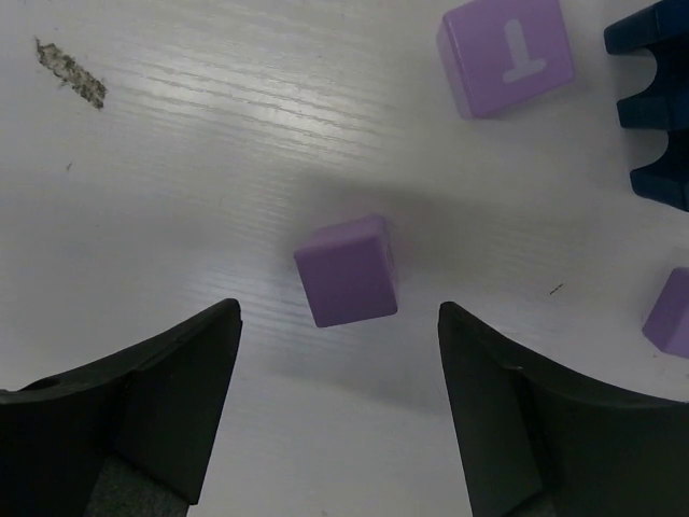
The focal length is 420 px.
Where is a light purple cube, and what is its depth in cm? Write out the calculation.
Pixel: (347, 269)
Edge pixels: (301, 280), (392, 263)
Span in pixels = sqrt((392 - 301)**2 + (280 - 263)**2) = 93 px
Actual span ~ 3.2 cm
Depth = focal length * actual span / span in pixels = 420 * 3.2 / 93 = 14.5 cm
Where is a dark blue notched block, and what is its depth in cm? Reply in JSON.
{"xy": [657, 108], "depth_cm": 12.1}
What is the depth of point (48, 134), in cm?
16.8
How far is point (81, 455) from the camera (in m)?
0.065
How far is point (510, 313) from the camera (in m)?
0.171
